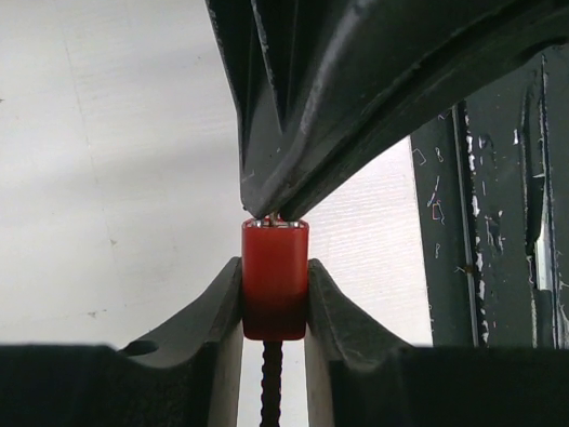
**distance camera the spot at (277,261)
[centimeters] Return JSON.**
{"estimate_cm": 11.2}

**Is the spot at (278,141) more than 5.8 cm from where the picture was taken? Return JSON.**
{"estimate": true}

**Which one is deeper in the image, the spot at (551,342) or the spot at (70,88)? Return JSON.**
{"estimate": "spot at (551,342)"}

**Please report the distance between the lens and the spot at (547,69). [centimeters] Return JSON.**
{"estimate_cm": 31.3}

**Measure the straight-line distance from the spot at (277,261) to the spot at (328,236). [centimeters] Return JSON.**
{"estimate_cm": 22.1}

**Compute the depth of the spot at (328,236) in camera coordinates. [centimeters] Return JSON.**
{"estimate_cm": 33.0}

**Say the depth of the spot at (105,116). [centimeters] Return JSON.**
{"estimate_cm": 30.6}

